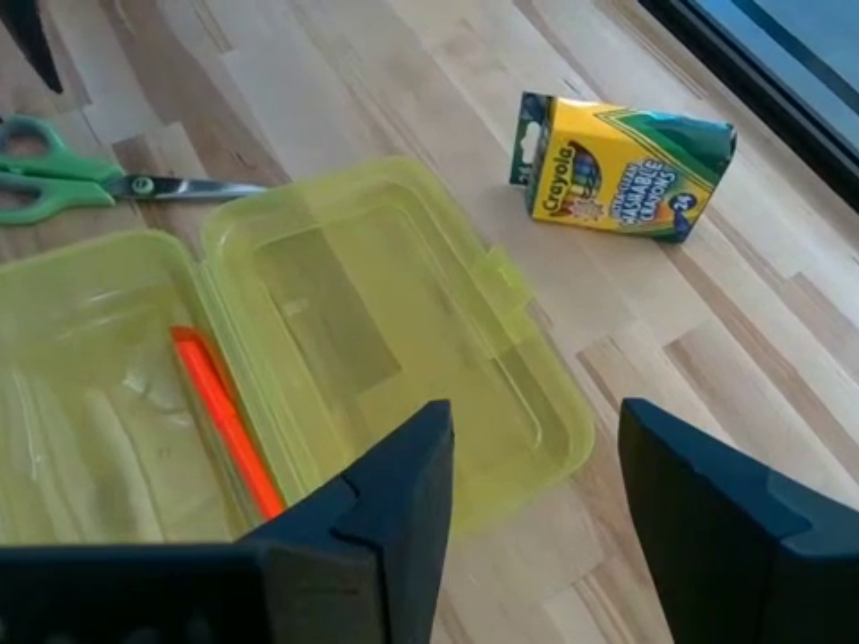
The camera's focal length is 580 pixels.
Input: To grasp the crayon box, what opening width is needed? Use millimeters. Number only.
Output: 74
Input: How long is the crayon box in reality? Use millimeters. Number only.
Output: 119
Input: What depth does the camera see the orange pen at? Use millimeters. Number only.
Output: 311
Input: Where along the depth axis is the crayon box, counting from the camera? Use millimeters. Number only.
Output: 320
